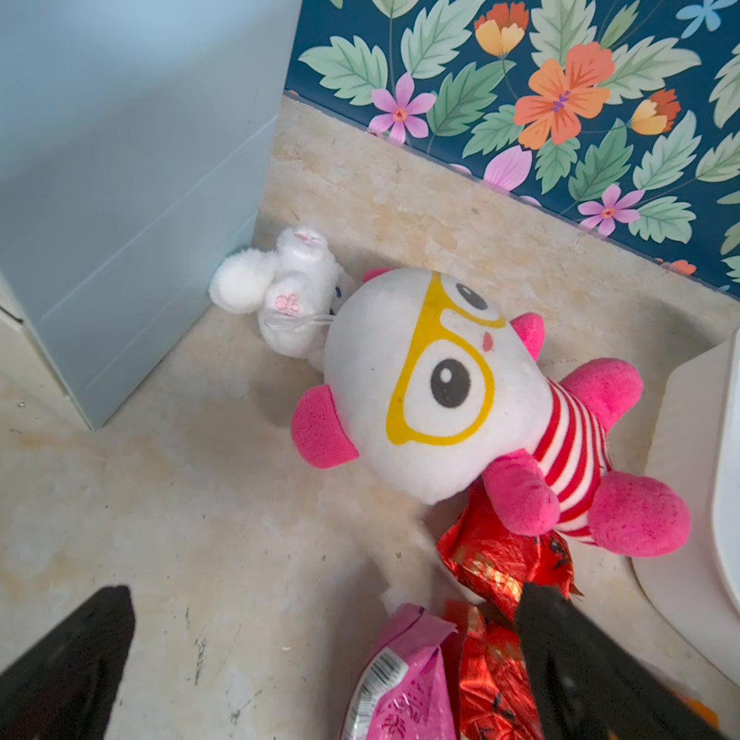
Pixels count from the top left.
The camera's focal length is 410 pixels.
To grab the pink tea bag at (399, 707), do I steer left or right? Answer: right
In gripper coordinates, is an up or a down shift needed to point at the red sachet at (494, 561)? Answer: down
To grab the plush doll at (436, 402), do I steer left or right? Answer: right
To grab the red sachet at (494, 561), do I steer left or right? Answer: right
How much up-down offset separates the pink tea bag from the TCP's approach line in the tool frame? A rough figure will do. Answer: down by 11 centimetres
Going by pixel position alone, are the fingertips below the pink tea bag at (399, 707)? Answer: no
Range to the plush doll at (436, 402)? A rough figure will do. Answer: about 19 centimetres
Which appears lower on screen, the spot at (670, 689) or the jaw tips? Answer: the spot at (670, 689)
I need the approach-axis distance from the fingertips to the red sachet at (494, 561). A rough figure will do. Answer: about 9 centimetres
